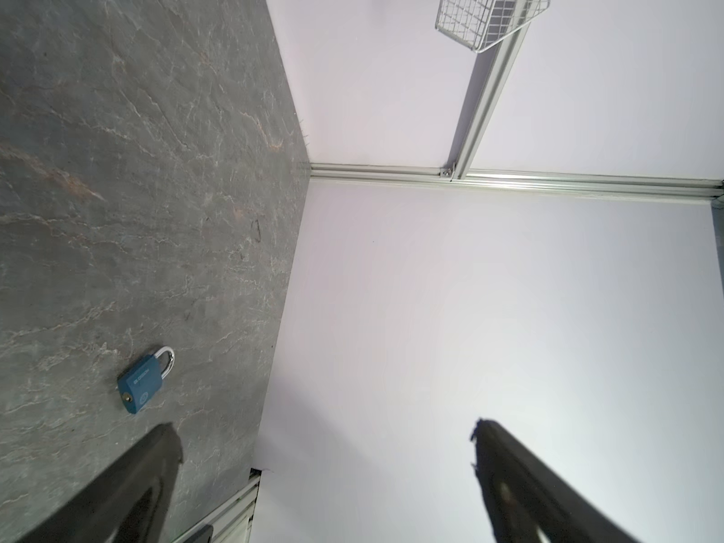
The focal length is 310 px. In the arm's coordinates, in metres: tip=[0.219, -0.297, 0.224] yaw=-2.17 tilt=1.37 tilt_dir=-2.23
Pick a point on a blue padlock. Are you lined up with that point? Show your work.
Blue padlock: pixel (143, 381)
Going straight down, the gripper lands: left of the picture
Error right in the picture ~ 0.107 m
Error up in the picture ~ -0.137 m
Picture right, in the arm's axes = (cos(yaw), sin(yaw)) = (cos(-2.17), sin(-2.17)) = (-0.564, -0.826)
Picture up, in the arm's axes = (-sin(yaw), cos(yaw)) = (0.826, -0.564)
Move = error right * picture right + error up * picture up = 0.107 * (-0.564, -0.826) + (-0.137) * (0.826, -0.564) = (-0.174, -0.011) m
Target = tip + move = (0.219, -0.297) + (-0.174, -0.011) = (0.045, -0.308) m
Length of the move = sqrt((-0.174)**2 + (-0.011)**2) = 0.174 m
Lined up (within 0.02 m)? 0.174 >= 0.02, so no
